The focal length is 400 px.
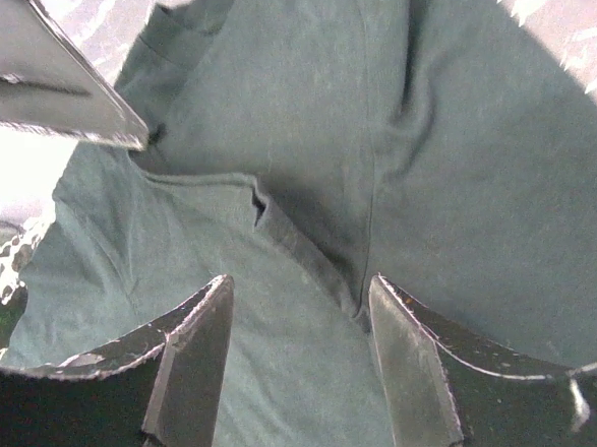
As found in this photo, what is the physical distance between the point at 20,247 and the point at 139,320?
156 millimetres

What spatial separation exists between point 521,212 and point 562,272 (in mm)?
31

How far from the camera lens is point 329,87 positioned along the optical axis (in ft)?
0.756

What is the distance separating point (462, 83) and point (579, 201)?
78mm

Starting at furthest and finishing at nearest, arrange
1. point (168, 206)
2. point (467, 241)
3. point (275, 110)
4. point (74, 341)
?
point (74, 341) → point (168, 206) → point (275, 110) → point (467, 241)

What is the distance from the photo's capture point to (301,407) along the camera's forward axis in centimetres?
21.7

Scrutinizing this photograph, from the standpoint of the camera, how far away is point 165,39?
0.948 feet

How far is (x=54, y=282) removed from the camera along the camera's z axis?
1.045 feet

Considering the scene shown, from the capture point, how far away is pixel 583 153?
0.172m

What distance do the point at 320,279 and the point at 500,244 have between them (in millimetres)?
90

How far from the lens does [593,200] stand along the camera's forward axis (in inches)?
6.63

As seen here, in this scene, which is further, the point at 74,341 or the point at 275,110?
the point at 74,341

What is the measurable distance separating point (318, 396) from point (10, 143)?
0.359 metres

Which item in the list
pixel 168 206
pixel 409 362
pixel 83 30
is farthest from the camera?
pixel 83 30

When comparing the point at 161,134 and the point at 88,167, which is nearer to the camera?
the point at 161,134

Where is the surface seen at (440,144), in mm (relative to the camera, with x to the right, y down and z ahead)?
(72, -40, 200)

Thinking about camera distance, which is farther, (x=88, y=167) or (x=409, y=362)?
(x=88, y=167)

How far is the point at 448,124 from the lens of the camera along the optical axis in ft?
0.653

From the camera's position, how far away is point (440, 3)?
0.207 m

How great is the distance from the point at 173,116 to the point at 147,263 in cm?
10.5

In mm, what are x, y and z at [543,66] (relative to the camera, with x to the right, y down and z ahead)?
(114, -73, 183)

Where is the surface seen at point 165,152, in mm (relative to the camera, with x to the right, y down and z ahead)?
(-93, -49, 280)

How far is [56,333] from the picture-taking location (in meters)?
0.313
